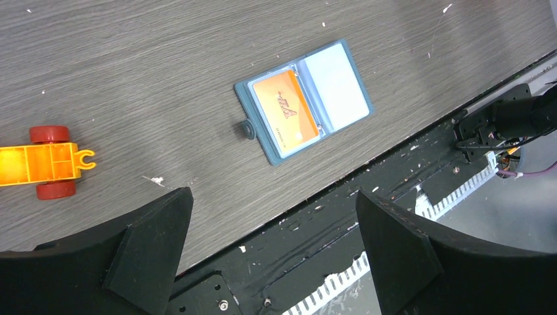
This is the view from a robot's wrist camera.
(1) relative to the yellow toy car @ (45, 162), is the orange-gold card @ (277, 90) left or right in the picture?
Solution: Right.
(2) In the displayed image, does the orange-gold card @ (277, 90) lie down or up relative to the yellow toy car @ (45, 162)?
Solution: Up.
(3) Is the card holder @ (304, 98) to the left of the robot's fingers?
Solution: No.
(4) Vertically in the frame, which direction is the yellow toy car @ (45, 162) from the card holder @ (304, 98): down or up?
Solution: Down.
